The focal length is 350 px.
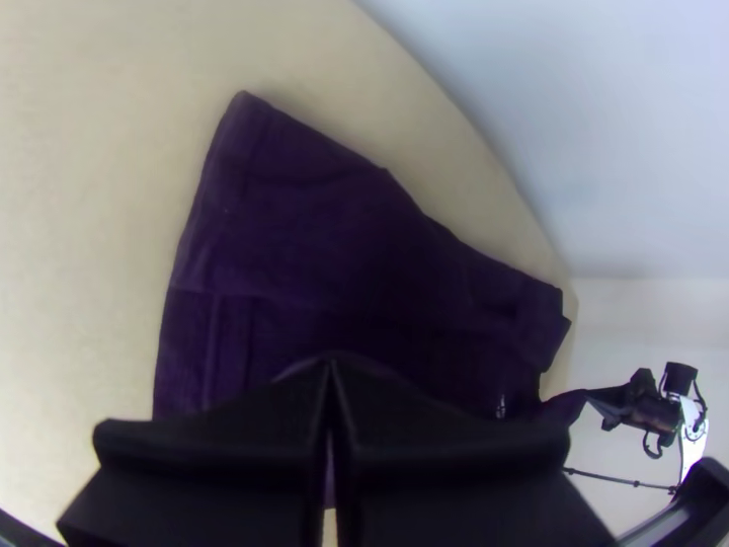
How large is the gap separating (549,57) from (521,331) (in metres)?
0.43

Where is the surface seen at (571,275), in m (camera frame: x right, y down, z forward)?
(0.767, 0.002, 1.129)

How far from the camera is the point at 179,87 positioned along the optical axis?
0.573ft

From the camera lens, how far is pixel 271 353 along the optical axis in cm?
21.3

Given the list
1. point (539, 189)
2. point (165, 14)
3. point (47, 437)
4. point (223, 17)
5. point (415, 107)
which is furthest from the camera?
point (539, 189)

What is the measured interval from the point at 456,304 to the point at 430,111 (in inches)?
8.28

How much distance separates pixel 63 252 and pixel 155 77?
0.12 meters

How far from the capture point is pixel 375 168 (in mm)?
250

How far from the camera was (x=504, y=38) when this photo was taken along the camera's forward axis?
1.397ft

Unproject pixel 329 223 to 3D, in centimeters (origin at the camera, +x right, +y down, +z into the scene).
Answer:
(-2.2, -3.2, 22.2)

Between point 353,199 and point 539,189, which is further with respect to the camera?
point 539,189

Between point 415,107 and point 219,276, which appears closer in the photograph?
point 219,276

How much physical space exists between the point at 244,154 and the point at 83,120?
4.01 inches

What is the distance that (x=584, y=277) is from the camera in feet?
3.63

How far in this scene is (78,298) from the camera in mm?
138

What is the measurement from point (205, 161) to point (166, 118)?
0.127 feet

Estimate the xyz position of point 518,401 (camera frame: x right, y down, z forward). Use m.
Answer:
(0.254, 0.204, 0.501)

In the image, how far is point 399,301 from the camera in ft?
0.90

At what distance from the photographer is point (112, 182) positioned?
15.1cm

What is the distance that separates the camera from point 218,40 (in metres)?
0.19

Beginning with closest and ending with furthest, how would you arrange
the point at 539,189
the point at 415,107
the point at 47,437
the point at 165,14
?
the point at 47,437
the point at 165,14
the point at 415,107
the point at 539,189

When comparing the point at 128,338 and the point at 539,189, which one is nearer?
the point at 128,338

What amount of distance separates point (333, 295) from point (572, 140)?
62.0cm
